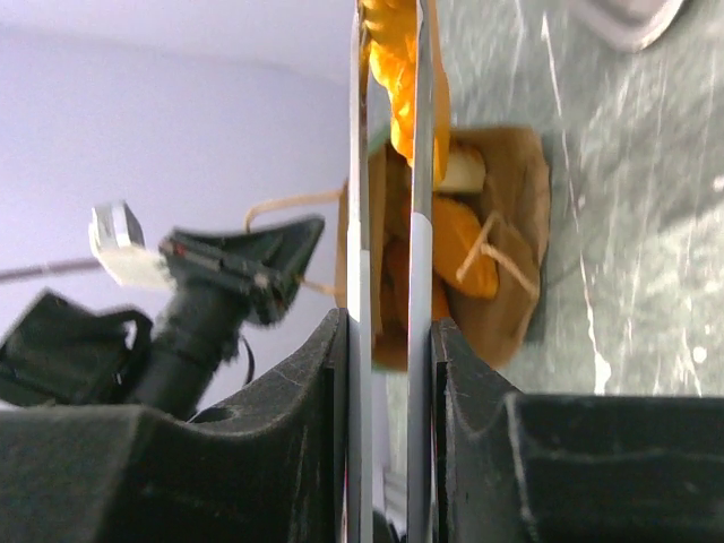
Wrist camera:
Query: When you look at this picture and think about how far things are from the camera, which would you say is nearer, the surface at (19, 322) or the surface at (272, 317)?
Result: the surface at (19, 322)
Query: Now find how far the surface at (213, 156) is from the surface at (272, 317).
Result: 53.8 cm
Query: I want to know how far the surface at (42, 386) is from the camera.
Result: 32.8 cm
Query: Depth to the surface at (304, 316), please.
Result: 82.5 cm
